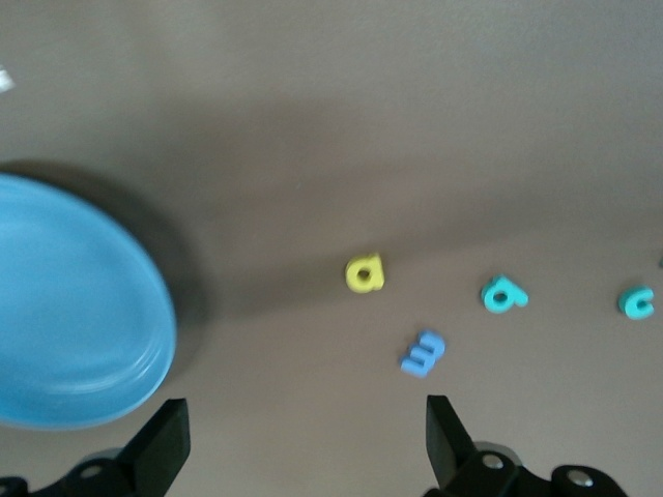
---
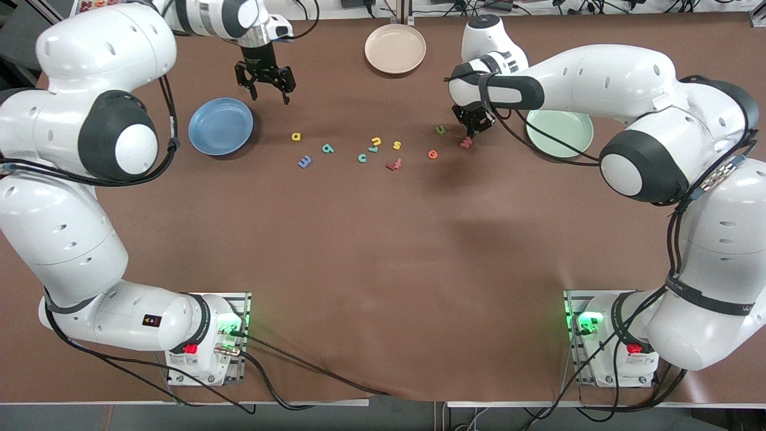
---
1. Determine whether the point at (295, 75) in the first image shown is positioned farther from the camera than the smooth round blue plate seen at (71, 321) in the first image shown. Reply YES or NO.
NO
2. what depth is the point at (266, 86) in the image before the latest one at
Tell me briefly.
Roughly 23.4 cm from the viewpoint.
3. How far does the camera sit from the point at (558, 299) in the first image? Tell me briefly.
Somewhere near 30.8 cm.
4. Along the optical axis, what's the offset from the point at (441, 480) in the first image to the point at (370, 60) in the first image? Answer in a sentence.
The gap is 10.2 cm.
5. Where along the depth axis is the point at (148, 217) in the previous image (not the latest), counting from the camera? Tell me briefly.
Around 26.5 cm.
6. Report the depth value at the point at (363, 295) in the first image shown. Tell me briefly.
Depth: 29.9 cm.
